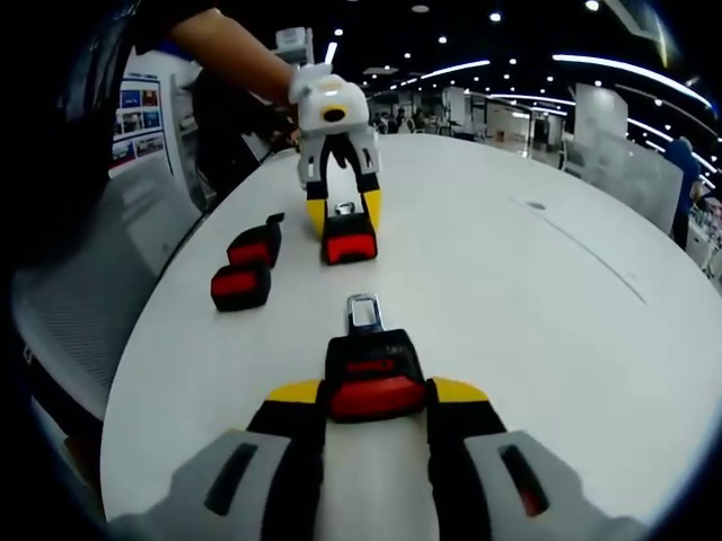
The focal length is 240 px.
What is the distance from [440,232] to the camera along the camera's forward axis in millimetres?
263

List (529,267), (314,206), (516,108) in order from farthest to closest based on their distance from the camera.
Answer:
(516,108) > (314,206) > (529,267)

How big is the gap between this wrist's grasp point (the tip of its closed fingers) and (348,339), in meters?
0.031

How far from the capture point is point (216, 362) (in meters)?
0.141

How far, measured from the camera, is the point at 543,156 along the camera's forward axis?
3775 millimetres

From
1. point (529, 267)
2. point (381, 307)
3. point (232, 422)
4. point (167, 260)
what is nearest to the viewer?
point (232, 422)

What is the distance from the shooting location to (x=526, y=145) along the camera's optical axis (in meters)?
4.230

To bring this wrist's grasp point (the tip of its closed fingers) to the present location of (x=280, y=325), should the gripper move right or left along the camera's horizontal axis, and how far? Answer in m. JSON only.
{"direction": "left", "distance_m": 0.071}

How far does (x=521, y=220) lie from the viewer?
11.25 inches

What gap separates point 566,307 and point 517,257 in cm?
7.9

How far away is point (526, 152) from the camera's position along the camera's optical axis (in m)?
4.071

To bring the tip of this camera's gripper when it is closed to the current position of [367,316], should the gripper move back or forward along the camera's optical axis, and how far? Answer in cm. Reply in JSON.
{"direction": "forward", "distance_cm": 3.6}

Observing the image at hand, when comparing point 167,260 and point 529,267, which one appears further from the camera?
point 167,260

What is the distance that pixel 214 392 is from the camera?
0.121 metres

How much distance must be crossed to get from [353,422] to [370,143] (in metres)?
0.253

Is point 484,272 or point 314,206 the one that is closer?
point 484,272

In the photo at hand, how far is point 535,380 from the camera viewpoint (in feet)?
0.373

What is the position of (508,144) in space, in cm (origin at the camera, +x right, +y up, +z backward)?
(335.2, 320.2, -441.7)

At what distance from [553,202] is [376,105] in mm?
6253

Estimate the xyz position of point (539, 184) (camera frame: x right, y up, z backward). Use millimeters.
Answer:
(426, 232, -454)

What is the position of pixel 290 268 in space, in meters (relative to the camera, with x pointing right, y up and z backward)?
(-0.078, 0.008, -0.227)

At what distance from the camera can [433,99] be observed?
4.636m

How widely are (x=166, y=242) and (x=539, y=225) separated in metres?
0.590

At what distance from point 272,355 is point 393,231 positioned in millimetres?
188

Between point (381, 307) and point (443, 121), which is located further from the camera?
point (443, 121)

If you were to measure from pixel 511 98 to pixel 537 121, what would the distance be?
0.884m

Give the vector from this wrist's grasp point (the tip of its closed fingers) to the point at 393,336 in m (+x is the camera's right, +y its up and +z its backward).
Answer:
(0.009, 0.029, -0.002)
